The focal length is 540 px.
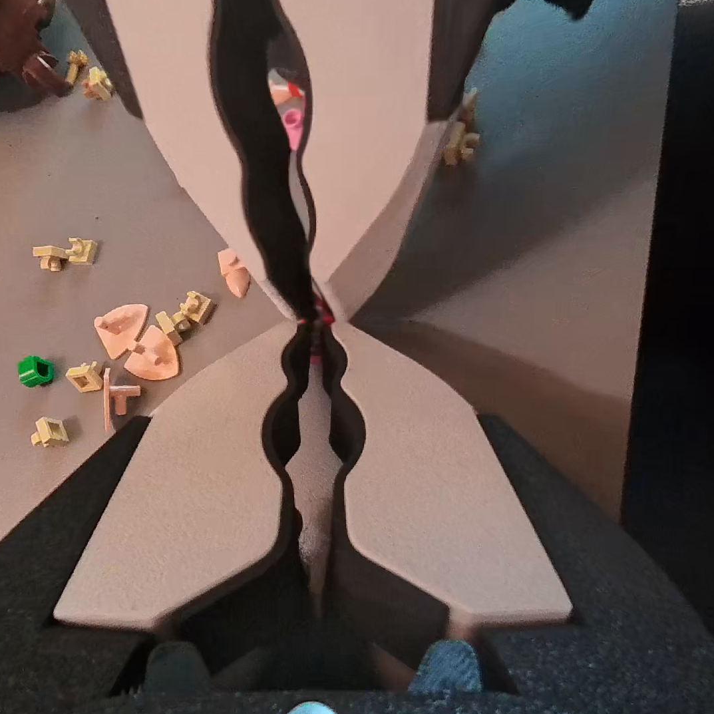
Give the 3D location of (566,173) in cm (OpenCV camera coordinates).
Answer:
(5.3, -4.8, 14.5)

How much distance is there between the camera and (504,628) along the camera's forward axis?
64 millimetres

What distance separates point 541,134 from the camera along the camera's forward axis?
0.492 ft

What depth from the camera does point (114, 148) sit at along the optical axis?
0.191 metres

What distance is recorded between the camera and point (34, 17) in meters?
0.193

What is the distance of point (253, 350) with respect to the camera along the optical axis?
11.2 cm

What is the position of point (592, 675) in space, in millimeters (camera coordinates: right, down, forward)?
(25, 34, 60)

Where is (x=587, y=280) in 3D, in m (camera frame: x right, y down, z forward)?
(0.055, -0.019, 0.136)

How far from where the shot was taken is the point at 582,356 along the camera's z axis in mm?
131

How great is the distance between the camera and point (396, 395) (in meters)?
0.101

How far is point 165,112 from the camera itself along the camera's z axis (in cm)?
10.5

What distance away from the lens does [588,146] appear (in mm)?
146
